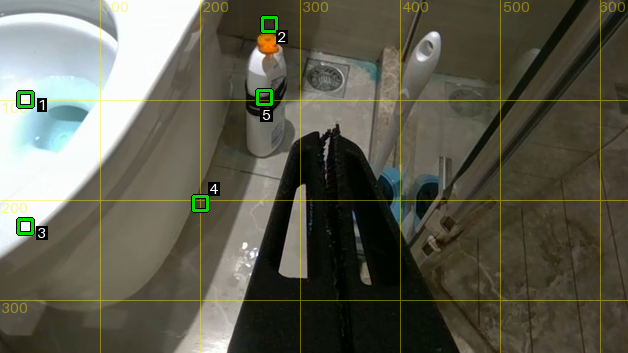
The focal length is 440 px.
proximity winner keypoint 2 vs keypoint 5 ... Keypoint 5
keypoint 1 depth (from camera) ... 57.9 cm
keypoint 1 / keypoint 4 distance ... 33.1 cm
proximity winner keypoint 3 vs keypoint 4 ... Keypoint 3
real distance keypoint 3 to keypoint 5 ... 45.2 cm
